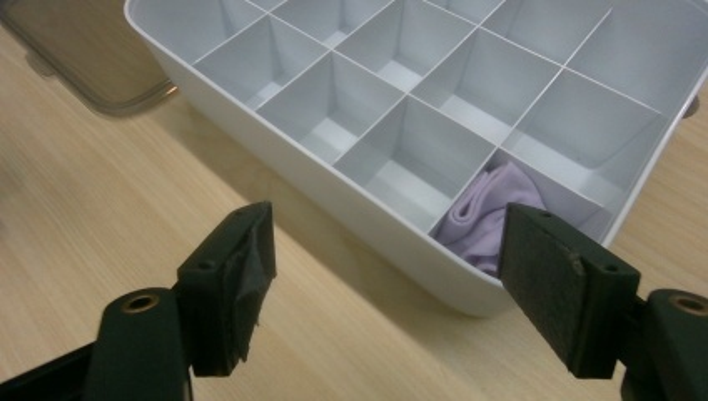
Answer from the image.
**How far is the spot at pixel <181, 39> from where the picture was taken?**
About 27.2 centimetres

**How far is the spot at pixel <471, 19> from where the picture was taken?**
About 31.2 centimetres

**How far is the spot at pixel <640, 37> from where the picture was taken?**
About 24.1 centimetres

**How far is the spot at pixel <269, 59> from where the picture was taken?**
About 28.1 centimetres

